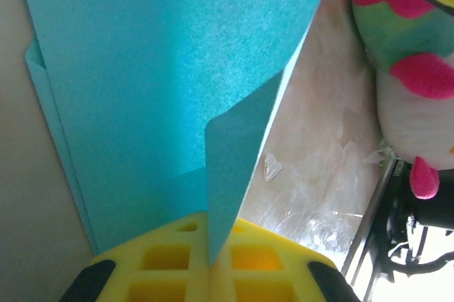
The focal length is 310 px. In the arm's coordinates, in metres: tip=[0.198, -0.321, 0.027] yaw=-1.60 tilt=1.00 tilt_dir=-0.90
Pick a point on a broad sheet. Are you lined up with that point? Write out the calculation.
Broad sheet: at (174, 42)
Where the gripper would land, going straight down: (178, 221)
Gap right in the image ≈ -0.013 m
Gap up in the image ≈ 0.056 m
Image right, in the arm's axes = (cos(yaw), sin(yaw)) = (cos(-1.60), sin(-1.60)) = (-0.029, -1.000)
Image up, in the arm's axes = (-sin(yaw), cos(yaw)) = (1.000, -0.029)
Move = gap right × image right + gap up × image up = -0.013 × (-0.029, -1.000) + 0.056 × (1.000, -0.029) = (0.056, 0.011) m
New position = tip + move = (0.198, -0.321) + (0.056, 0.011) = (0.254, -0.310) m
Length of the move = √(0.056² + 0.011²) = 0.057 m
Lined up (within 0.02 m)? 0.057 ≥ 0.02, so no
